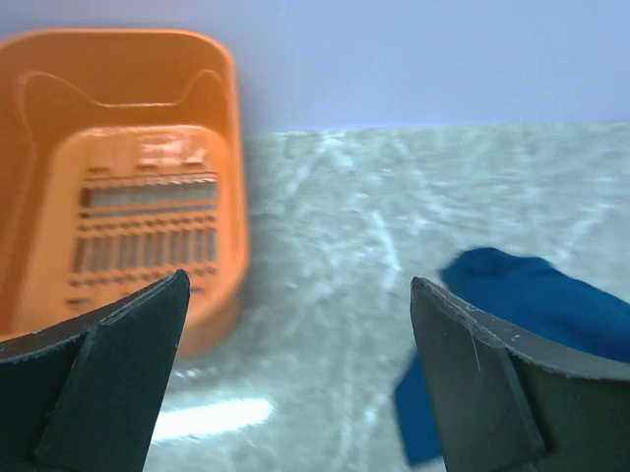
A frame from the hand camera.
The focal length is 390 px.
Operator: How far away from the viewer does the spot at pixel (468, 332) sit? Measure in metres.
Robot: 0.094 m
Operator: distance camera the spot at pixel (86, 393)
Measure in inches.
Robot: 3.3 in
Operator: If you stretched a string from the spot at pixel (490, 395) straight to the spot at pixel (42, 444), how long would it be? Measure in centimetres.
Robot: 9.0 cm
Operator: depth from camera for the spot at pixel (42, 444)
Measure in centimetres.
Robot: 7.3 cm
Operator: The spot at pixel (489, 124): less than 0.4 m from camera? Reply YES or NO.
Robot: NO
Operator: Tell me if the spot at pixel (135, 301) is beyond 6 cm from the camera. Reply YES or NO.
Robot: YES
